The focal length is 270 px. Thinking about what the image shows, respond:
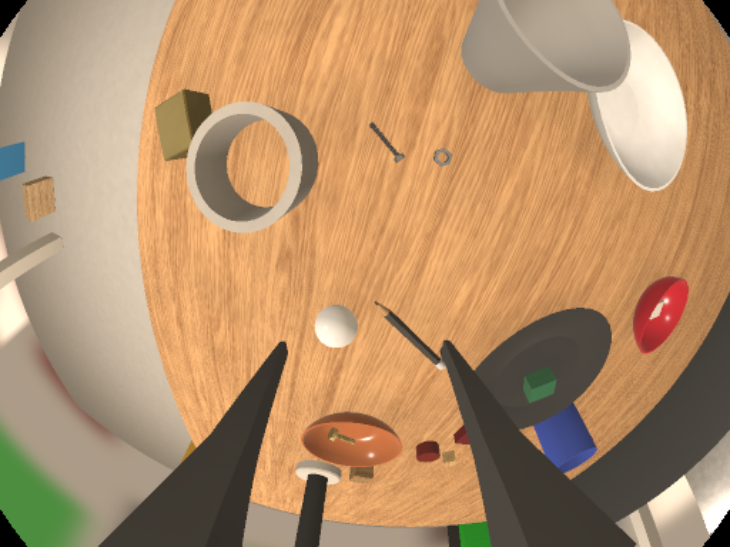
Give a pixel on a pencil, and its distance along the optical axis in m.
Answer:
(411, 336), 0.259 m

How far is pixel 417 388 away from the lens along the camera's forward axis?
30.6 centimetres

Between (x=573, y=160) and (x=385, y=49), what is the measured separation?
190mm

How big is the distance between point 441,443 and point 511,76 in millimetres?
472

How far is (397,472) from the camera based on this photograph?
1.395 feet

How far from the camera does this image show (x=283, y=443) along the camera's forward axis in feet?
1.294

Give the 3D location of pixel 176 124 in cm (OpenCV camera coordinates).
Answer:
(-14.7, -11.6, 15.2)

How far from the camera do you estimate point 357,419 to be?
0.951 ft

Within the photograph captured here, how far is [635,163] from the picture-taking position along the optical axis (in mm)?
155

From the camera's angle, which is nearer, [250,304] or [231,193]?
[231,193]

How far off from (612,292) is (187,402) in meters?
0.670

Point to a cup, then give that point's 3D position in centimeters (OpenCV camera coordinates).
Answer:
(523, 66), at (8.0, -10.5, 9.1)

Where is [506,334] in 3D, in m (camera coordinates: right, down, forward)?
(0.157, 0.067, 0.265)

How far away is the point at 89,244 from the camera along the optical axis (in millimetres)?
1022

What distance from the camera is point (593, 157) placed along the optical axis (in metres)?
0.176

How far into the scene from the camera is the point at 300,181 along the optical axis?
0.163 meters

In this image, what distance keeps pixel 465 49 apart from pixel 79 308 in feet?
8.724

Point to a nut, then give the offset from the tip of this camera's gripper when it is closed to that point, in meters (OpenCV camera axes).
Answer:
[448,157], offset (0.065, -0.126, 0.060)

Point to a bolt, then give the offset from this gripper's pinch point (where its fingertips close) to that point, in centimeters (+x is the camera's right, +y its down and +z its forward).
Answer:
(387, 143), offset (1.7, -13.5, 5.9)

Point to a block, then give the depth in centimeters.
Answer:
(181, 121), 15.1 centimeters

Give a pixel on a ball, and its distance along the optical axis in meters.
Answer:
[335, 326], 0.225 meters

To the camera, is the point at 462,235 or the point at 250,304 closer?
the point at 462,235
